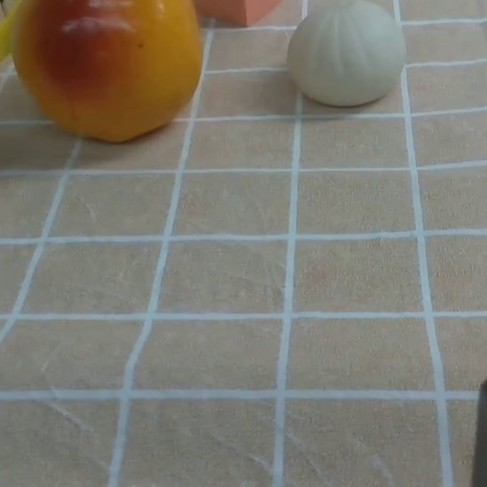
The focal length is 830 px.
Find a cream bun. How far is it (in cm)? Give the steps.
Location: (347, 52)
Endpoints: (288, 69), (404, 40)
Apparent size = √((404 - 288)² + (69 - 40)²) = 120 px
Real size ≈ 5.0 cm
Depth = focal length · real size / apparent size = 830 · 5.0 / 120 = 34.6 cm
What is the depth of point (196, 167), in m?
0.343
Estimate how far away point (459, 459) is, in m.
0.238
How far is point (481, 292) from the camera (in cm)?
28.2
